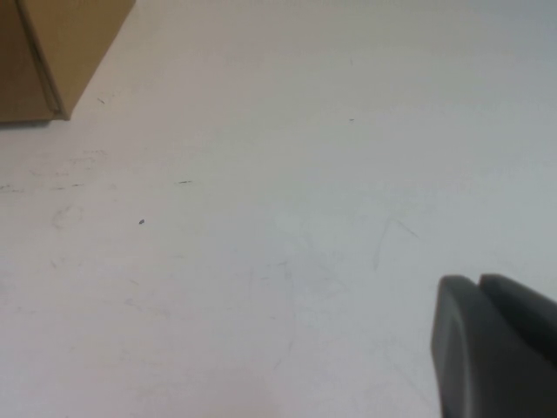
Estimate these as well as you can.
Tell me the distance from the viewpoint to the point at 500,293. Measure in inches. Close to 3.9 inches.
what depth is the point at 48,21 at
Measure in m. Its depth is about 0.411 meters.
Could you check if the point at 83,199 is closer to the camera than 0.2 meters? no
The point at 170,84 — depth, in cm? 48.4 centimeters from the camera.
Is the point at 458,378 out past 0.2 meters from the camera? no
